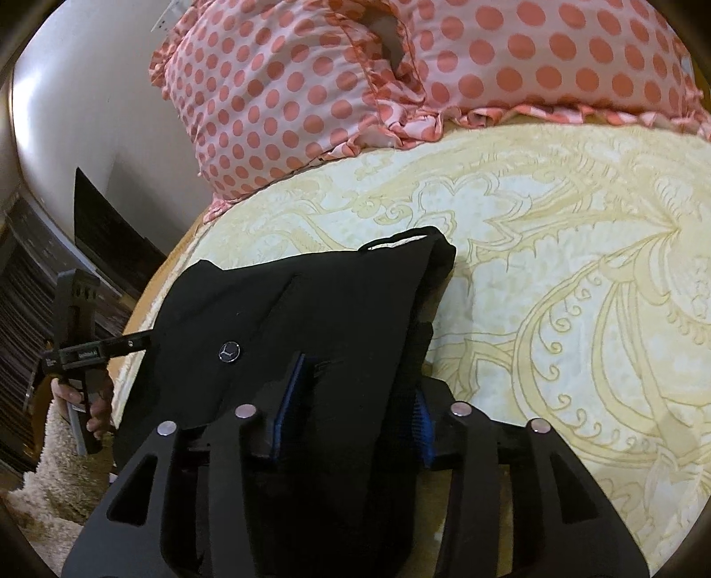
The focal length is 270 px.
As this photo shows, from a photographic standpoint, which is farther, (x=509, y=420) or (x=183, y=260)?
(x=183, y=260)

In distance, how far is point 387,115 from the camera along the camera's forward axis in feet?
0.911

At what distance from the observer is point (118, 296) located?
70.40 inches

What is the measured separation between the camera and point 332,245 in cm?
22.2

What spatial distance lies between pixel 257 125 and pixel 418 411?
42.5cm

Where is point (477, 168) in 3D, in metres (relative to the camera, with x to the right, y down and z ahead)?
(0.097, -0.097, 0.189)

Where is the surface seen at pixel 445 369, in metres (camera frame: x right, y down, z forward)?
(0.041, 0.036, 0.117)

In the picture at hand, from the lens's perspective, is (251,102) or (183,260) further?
(183,260)

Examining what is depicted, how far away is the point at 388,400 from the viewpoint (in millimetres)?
91

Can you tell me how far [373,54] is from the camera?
27.6 centimetres

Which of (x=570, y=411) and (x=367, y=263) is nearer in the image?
(x=570, y=411)

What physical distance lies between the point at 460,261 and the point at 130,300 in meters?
2.630

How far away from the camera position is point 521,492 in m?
0.050

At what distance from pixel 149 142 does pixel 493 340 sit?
37.67 inches

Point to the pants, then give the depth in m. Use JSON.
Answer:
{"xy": [311, 303], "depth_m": 0.159}

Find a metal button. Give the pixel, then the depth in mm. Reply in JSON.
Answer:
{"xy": [230, 351], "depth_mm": 160}

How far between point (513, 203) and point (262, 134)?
1.193 feet

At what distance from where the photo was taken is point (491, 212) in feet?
0.515

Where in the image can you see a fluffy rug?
(58,467)

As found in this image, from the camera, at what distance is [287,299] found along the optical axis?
6.78 inches
